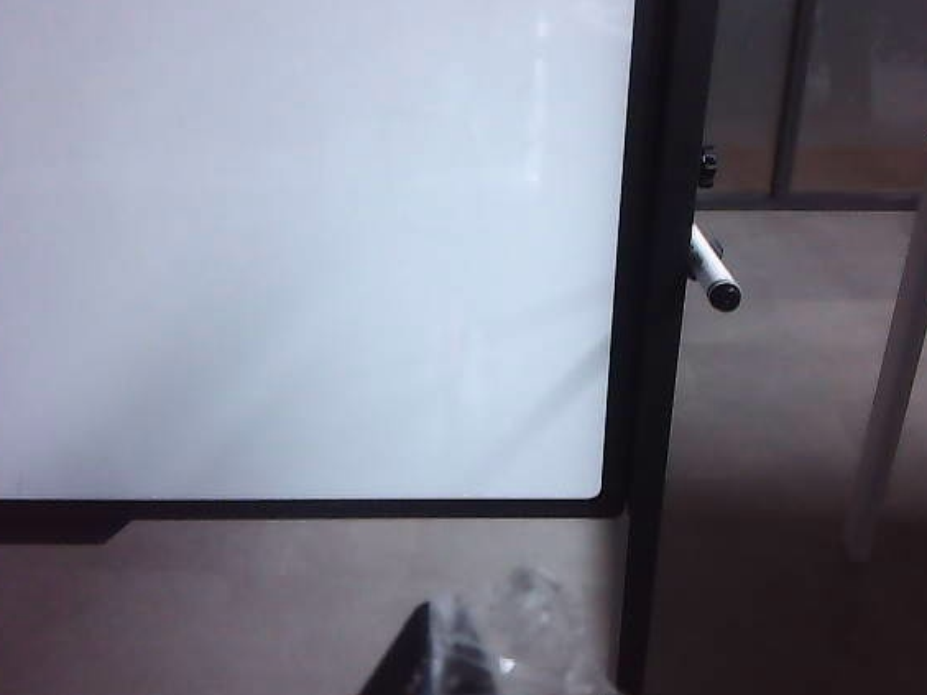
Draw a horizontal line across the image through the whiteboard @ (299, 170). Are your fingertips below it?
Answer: yes
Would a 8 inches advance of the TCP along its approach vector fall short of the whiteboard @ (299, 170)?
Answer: yes
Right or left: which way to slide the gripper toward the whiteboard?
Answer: left
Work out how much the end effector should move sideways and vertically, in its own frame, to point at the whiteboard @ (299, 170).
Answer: left by 4.3 inches, down by 2.2 inches
